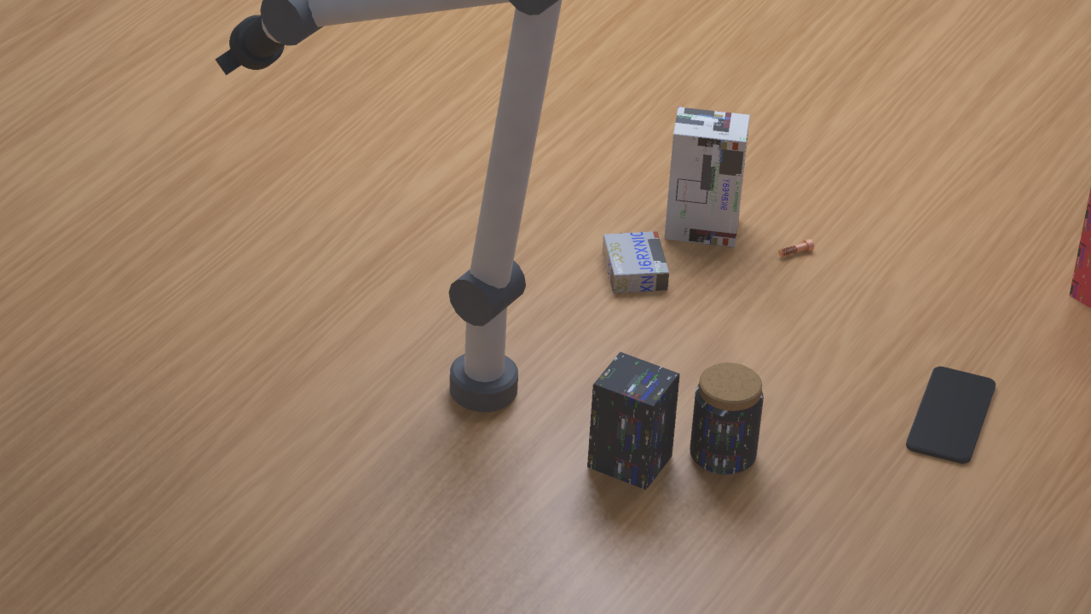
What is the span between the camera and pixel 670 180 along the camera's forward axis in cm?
358.0

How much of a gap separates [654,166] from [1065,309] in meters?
0.572

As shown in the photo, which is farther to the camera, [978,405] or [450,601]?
[978,405]

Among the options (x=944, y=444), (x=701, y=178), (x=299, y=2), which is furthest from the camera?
(x=701, y=178)

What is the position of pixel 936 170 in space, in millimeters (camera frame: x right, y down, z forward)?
(515, -180, 3783)

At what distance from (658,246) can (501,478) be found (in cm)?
45.2

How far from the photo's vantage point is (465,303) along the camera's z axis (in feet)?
10.747

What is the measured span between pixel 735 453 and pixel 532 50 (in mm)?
547

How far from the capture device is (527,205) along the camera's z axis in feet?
12.079

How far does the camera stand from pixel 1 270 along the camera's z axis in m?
3.530

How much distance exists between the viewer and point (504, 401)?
3.356 metres

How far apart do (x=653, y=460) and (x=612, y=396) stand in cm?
9.8

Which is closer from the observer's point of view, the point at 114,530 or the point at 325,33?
the point at 114,530

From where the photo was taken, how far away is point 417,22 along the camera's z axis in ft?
13.146

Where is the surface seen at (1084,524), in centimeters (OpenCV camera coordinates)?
(61.1, 24.7, 325.3)

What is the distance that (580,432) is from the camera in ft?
10.955

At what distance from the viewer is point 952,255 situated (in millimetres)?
3639
